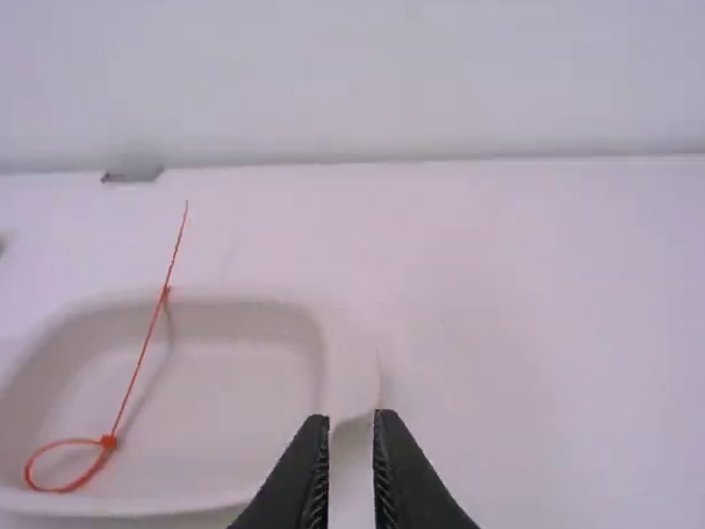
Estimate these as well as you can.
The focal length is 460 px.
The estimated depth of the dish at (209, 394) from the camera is 288 mm.
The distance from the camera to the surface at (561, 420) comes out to 273 mm.
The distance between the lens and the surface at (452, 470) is 249 mm.
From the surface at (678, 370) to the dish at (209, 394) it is 310 mm.
